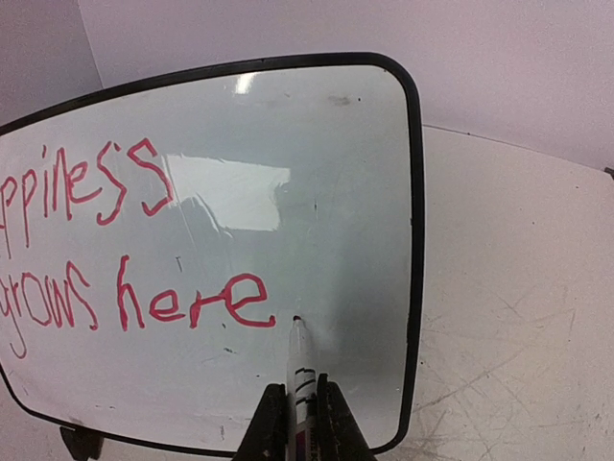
Distance from the claw tips to the marker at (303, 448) is estimated at 1.3 inches.
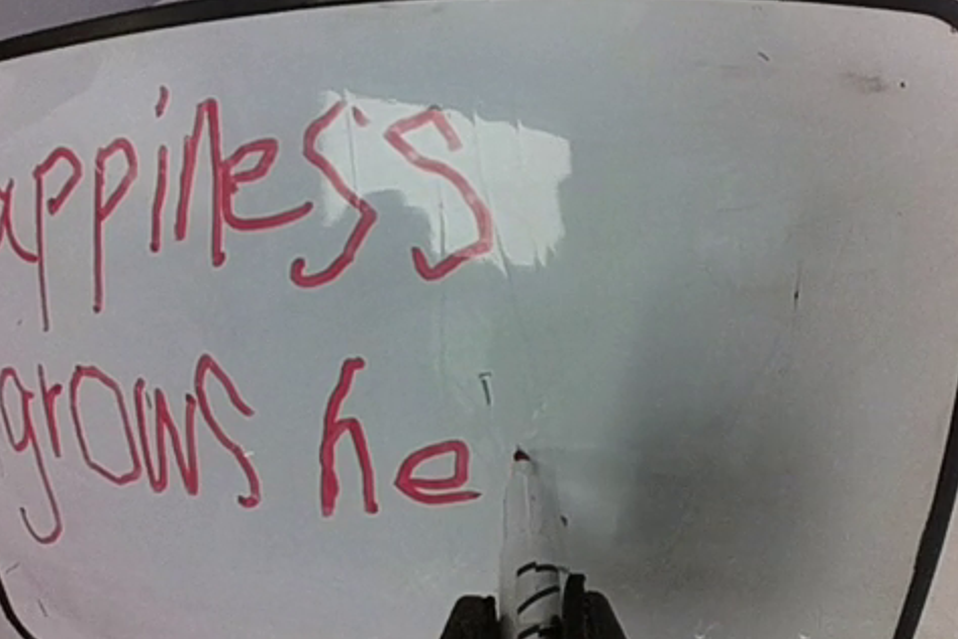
Distance from the claw tips to the whiteboard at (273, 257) is estimated at 3.7 inches.
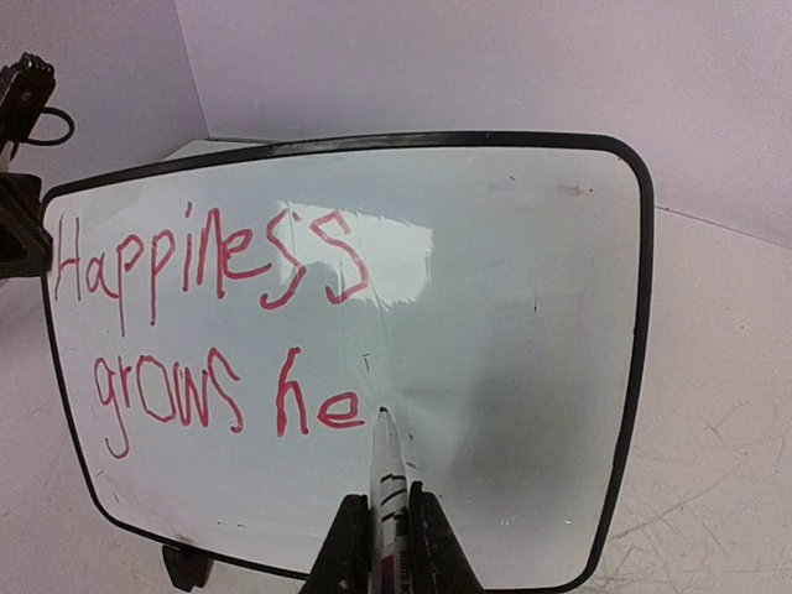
Distance from the claw tips to the whiteboard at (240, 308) is estimated at 4.2 inches.
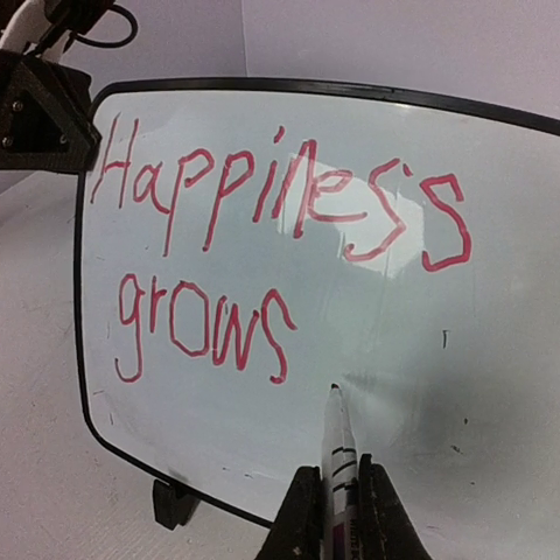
Distance from the claw tips to the marker is estimated at 0.3 inches.
